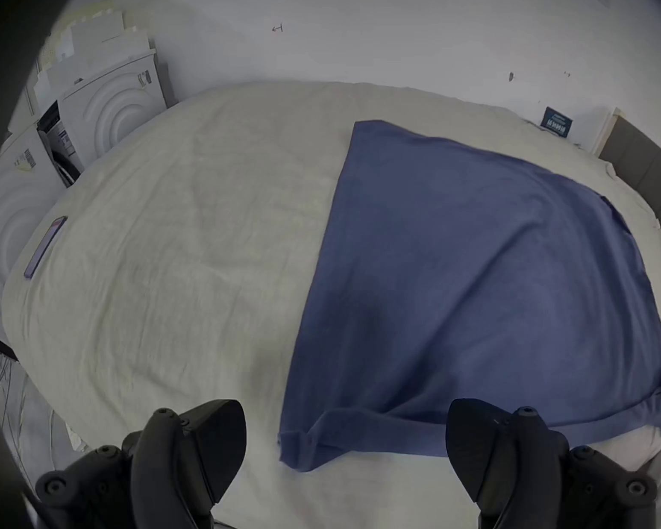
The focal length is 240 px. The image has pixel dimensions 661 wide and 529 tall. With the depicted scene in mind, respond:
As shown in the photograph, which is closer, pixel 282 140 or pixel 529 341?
pixel 529 341

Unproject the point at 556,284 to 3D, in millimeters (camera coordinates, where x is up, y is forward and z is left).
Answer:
(-15, 199, -262)

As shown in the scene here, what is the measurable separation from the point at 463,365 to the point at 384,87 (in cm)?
92.6

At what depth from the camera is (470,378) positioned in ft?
0.479

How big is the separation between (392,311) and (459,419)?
0.371 feet

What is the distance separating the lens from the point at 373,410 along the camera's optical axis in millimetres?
138

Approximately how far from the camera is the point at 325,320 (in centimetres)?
18.1

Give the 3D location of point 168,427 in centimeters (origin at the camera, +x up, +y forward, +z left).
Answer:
(-4.7, 5.2, 5.1)

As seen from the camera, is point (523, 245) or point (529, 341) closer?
point (529, 341)

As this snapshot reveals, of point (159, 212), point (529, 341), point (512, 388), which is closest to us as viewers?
point (512, 388)

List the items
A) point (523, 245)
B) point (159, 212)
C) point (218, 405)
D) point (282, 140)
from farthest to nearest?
point (282, 140) → point (159, 212) → point (523, 245) → point (218, 405)

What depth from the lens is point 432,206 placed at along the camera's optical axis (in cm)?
26.6

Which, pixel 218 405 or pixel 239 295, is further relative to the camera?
pixel 239 295

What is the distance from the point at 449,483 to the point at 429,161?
0.390 m

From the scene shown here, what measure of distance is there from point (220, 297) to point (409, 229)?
7.62 inches

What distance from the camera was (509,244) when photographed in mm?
232

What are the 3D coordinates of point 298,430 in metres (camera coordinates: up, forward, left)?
(-0.105, 0.129, 0.022)

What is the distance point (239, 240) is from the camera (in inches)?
9.34

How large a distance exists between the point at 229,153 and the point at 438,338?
1.321ft

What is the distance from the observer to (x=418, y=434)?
4.85 inches

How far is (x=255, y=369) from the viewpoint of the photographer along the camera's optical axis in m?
0.159

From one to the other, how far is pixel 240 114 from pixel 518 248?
625 millimetres

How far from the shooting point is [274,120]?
1.476 ft
